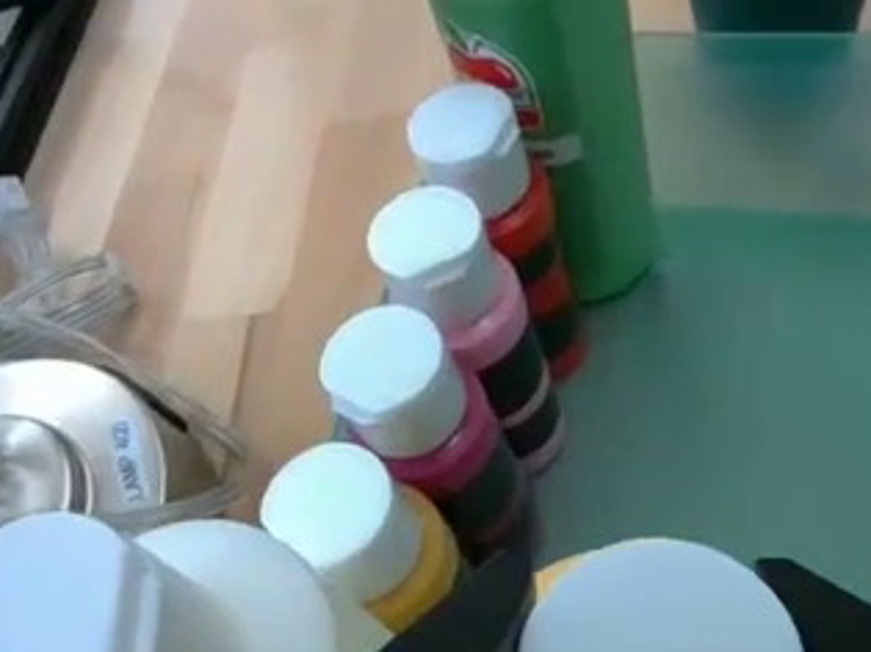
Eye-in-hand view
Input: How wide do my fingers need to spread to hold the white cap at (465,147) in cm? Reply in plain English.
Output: Probably around 2.5 cm.
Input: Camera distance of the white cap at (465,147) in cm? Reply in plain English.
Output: The white cap at (465,147) sits about 21.2 cm away.
